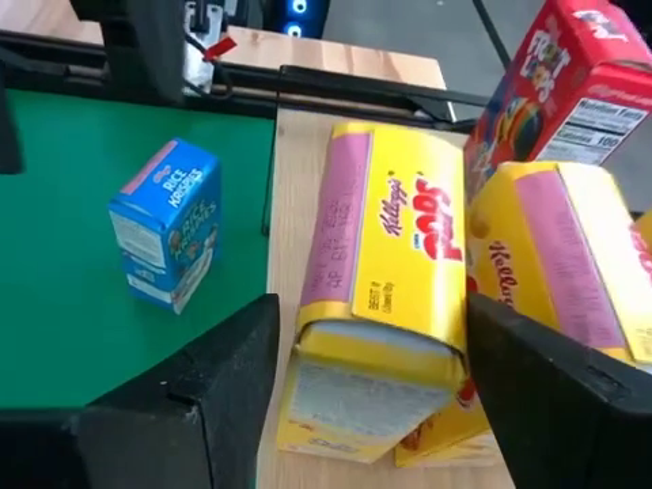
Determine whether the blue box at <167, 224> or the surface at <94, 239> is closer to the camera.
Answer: The blue box at <167, 224>.
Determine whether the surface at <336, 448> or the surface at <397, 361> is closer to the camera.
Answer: The surface at <397, 361>.
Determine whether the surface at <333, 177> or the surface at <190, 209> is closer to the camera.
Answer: The surface at <333, 177>.
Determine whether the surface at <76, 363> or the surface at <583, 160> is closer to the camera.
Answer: The surface at <583, 160>.
